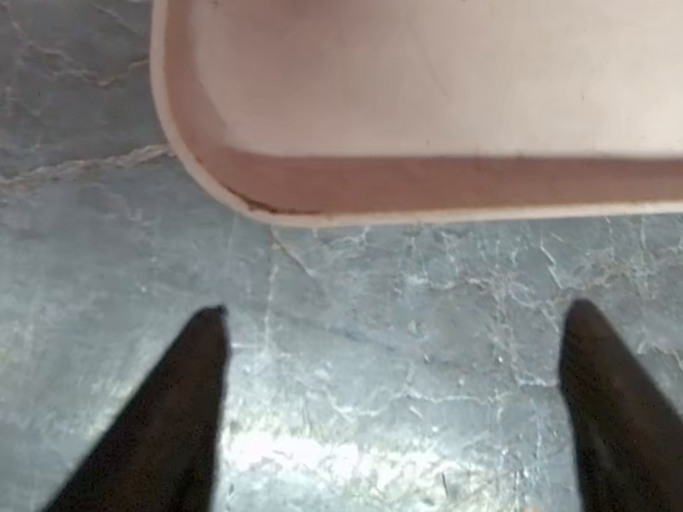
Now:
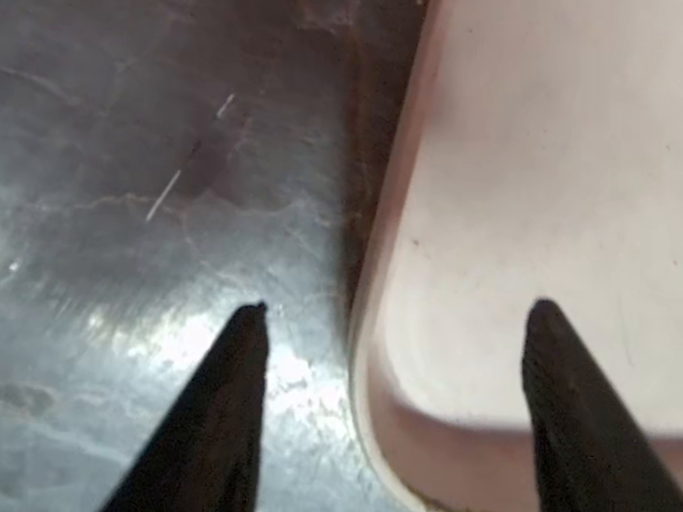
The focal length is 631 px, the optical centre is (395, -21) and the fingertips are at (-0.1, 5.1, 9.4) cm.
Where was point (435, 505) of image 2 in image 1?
[258, 205]
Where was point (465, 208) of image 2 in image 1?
out of view
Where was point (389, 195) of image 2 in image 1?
out of view
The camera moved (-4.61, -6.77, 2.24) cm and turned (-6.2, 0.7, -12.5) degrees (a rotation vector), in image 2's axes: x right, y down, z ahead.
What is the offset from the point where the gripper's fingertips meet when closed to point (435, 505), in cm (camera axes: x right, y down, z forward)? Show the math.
Same point in image 1: (258, 205)
Lens distortion: small
Corrected for the turn = (258, 205) rotated by (6.2, -0.7, 12.5) degrees = (217, 97)
Disparity in y = 97 − 505 = -408 px
Pixels from centre = 97 − (-21) = 118 px
Depth = (focal length × move down − pixels from centre × move ahead) ÷ disparity = (631 × (-6.77) − 118 × 2.24) ÷ (-408) = (-4271.87 − 264.32) ÷ (-408) = -4536.19 ÷ (-408) = 11.1 cm
Right of the camera ≈ 0.7 cm
Down from the camera ≈ 8.7 cm
From the fingertips = (right, down, depth) − fingertips = (0.7, 8.7, 11.1) − (-0.1, 5.1, 9.4) = (0.8, 3.6, 1.7) cm
Is that point where the fingertips would close? no
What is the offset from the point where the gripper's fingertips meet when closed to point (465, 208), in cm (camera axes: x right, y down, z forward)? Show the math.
Same point in image 1: out of view, so can't triangulate
Depth ≈ 12.4 cm
Right of the camera ≈ 1.4 cm
Down from the camera ≈ 4.2 cm
From the fingertips = (right, down, depth) − fingertips = (1.4, 4.2, 12.4) − (-0.1, 5.1, 9.4) = (1.5, -0.9, 3.0) cm
Is that point where the fingertips would close? no
